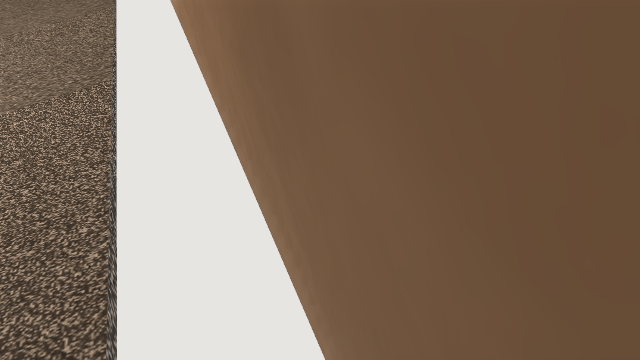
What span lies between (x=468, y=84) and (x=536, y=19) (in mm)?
41

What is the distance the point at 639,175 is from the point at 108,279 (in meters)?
1.124

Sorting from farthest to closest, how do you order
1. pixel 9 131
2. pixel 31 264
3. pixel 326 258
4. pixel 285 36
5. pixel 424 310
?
pixel 9 131 > pixel 31 264 > pixel 326 258 > pixel 285 36 > pixel 424 310

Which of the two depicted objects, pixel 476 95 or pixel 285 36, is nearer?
pixel 476 95

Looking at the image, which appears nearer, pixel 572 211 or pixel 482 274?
pixel 572 211

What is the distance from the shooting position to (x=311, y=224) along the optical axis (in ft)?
1.861

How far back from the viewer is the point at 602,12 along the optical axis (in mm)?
110

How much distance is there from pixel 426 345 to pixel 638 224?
0.644ft

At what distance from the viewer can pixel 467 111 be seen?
6.94 inches

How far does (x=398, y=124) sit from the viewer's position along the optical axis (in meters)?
0.239

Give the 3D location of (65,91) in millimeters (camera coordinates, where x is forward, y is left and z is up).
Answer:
(2174, 949, 330)

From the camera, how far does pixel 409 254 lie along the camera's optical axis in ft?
0.918

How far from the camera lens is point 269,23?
0.458 metres

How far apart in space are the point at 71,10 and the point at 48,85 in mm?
1504

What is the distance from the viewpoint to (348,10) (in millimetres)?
257

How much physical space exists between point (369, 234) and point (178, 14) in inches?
97.82

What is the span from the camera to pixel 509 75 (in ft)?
0.485

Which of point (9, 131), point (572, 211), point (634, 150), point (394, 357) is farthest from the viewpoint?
point (9, 131)

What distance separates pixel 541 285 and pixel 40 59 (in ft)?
9.450

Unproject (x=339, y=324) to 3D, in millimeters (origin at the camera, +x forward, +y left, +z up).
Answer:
(589, -20, -146)

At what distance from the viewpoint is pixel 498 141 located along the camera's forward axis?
16.4 cm

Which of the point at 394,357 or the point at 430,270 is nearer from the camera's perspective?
the point at 430,270

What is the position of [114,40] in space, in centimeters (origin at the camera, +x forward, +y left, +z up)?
(280.3, 98.8, 67.0)
